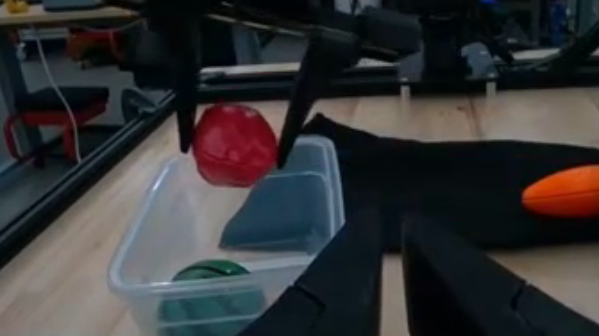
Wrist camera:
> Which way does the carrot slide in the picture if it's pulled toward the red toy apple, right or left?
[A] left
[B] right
[A] left
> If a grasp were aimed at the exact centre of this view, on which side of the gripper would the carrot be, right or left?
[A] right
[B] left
[A] right
